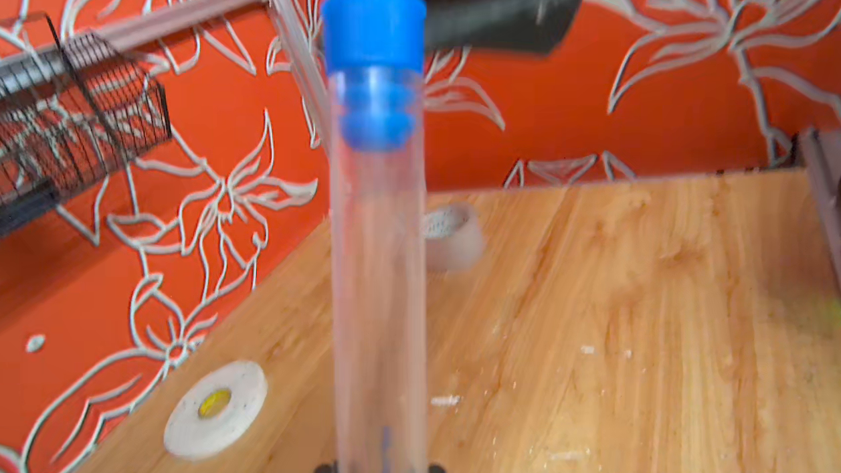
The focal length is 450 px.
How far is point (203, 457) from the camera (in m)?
0.48
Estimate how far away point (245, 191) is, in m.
0.79
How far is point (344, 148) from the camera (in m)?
0.07
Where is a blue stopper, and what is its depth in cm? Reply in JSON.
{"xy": [354, 11], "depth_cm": 6.9}
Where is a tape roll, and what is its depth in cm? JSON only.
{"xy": [453, 234], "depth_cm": 58.3}
